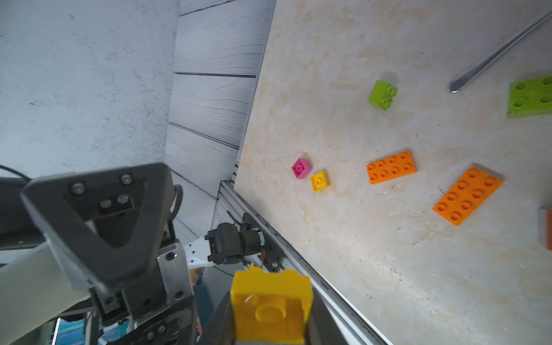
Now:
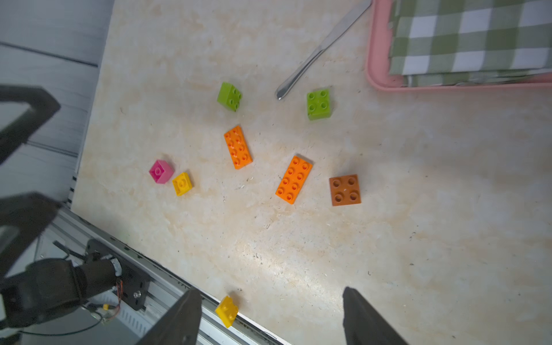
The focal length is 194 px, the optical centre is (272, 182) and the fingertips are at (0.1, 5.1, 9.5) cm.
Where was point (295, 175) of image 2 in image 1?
[470, 192]
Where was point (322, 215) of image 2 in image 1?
[511, 251]
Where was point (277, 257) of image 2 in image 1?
[424, 280]
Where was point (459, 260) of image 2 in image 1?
out of view
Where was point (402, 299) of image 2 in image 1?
out of view
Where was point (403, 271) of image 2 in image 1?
out of view
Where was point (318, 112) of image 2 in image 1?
[530, 109]
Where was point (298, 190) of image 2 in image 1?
[471, 210]
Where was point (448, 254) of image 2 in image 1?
out of view
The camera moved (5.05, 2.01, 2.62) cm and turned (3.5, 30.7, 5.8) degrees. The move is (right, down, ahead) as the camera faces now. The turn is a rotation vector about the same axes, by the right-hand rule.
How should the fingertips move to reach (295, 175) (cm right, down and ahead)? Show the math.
Same point in image 1: (470, 192)
Lens distortion: small
Without the rotation = (470, 192) rotated by (-3.5, -30.7, -5.8) degrees = (324, 190)
Parallax in x = 324 - 295 = 29 px
Pixels from centre = 324 - 272 = 52 px
Depth = (focal length · move right - pixels from centre · move ahead) / parallax = (194 · 5.05 - 52 · 2.62) / 29 = (979.7 - 136.24) / 29 = 843.46 / 29 = 29.1 cm
Right of the camera ≈ 3.6 cm
Down from the camera ≈ -0.9 cm
Offset = (right, down, depth) - fingertips = (3.6, -0.9, 29.1) - (0.1, 5.1, 9.5) = (3.5, -6.0, 19.6) cm
Between the fingers? no
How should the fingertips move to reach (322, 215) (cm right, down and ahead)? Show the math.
Same point in image 1: (511, 251)
Lens distortion: small
Without the rotation = (511, 251) rotated by (-3.5, -30.7, -5.8) degrees = (349, 226)
Parallax in x = 349 - 322 = 27 px
Pixels from centre = 349 - 272 = 77 px
Depth = (focal length · move right - pixels from centre · move ahead) / parallax = (194 · 5.05 - 77 · 2.62) / 27 = (979.7 - 201.74) / 27 = 777.96 / 27 = 28.8 cm
Right of the camera ≈ 7.5 cm
Down from the camera ≈ 4.6 cm
Offset = (right, down, depth) - fingertips = (7.5, 4.6, 28.8) - (0.1, 5.1, 9.5) = (7.4, -0.5, 19.3) cm
Between the fingers? no
